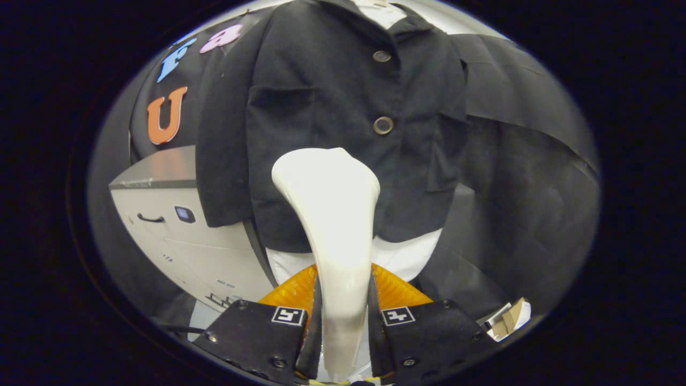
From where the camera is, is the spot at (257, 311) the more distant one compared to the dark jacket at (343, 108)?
No
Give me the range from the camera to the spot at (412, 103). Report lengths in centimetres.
19.6cm
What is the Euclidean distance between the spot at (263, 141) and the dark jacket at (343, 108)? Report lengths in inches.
4.0in
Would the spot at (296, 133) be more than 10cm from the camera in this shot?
Yes
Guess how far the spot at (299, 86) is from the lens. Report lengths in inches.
6.2in
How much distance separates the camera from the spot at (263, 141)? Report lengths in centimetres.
17.3cm
